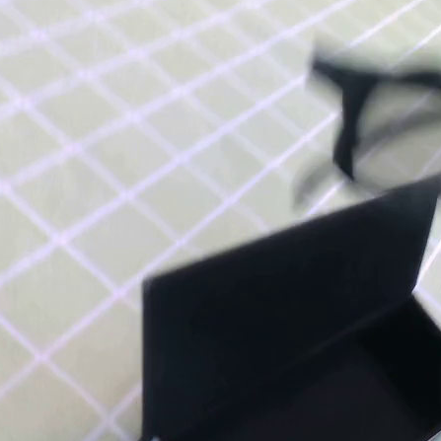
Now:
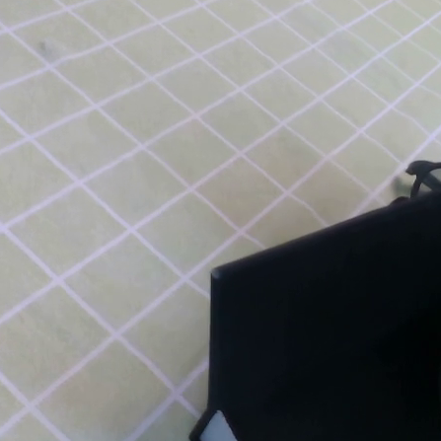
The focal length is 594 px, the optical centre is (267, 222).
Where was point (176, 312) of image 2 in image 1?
[109, 330]
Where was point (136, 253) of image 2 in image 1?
[66, 265]
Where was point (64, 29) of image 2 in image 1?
out of view
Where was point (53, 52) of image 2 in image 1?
out of view
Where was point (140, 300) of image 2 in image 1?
[69, 318]
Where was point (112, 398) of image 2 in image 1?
[36, 427]
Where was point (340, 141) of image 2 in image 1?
[285, 147]
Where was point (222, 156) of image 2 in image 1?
[161, 161]
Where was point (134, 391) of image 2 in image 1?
[61, 419]
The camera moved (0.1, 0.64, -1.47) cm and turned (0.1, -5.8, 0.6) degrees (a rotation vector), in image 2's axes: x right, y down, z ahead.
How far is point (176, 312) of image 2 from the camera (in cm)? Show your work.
In image 1: (109, 330)
Lens distortion: small
With the camera's turn undone = (109, 330) rotated by (-0.1, 5.8, -0.6) degrees = (173, 330)
Shift in y = 330 − 312 = 18 px
Pixels from centre = 330 − 222 = 108 px
Depth = (focal length × move down − pixels from centre × move ahead) ÷ shift = (594 × 0.64 − 108 × (-1.47)) ÷ 18 = (380.16 − (-158.76)) ÷ 18 = 538.92 ÷ 18 = 29.9 cm
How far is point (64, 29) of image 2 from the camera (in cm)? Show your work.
In image 1: out of view, so can't triangulate
Depth by eye ≈ 39.8 cm
